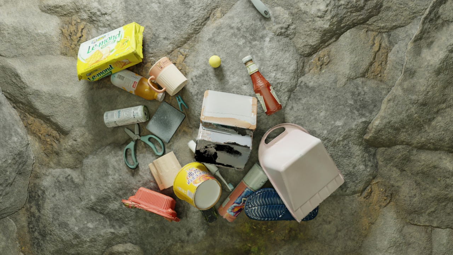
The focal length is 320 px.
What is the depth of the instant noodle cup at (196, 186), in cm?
106.4
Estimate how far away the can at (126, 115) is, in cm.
113.4
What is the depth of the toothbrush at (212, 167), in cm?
111.1
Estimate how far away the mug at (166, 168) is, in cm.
113.0
